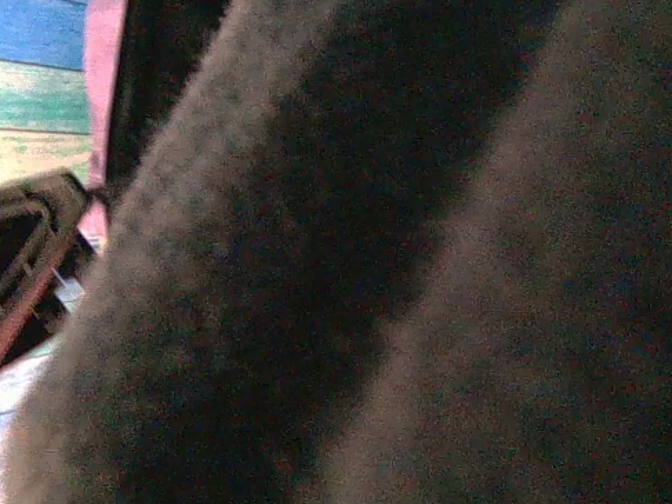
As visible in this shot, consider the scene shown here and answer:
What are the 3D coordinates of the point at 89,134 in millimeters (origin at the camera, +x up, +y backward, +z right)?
(157, -717, -331)

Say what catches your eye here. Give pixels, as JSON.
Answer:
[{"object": "dark fuzzy towel", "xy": [453, 240]}]

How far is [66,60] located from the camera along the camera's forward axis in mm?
666

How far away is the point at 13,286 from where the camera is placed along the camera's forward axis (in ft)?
0.62

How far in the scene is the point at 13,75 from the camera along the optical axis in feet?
2.08

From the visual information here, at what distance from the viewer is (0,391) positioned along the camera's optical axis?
2.512 ft

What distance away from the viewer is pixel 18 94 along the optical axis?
2.116 feet

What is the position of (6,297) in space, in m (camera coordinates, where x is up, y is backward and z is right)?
(-0.016, -0.187, -0.114)

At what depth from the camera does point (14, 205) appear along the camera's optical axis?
18.4 centimetres

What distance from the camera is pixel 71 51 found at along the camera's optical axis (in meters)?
0.67

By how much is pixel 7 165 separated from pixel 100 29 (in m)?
0.22

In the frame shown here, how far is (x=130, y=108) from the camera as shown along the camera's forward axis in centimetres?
33.3

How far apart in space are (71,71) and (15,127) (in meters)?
0.10

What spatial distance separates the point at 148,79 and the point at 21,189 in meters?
0.17
